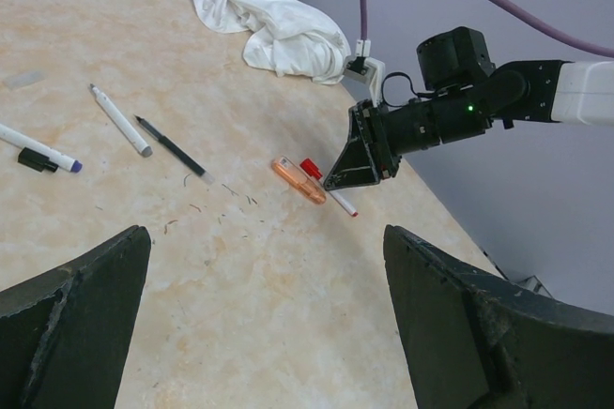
To move the white pen at <120, 120> to the centre of the picture, should it be slid left or right?
Answer:
right
If someone who confuses left with right were asked to point at the object on the left here, which would they point at, the purple-tipped pen at <23, 143> or the thin dark pen at <176, 149>?
Answer:
the thin dark pen
In the camera image, which one lacks the other on its left side: the purple-tipped pen at <23, 143> or the white pen at <120, 120>?
Answer:
the purple-tipped pen
In normalised coordinates running from -1 at the right edge to +1 at the left edge, is the thin dark pen at <176, 149>'s horizontal coordinate positive or negative?
Answer:
positive
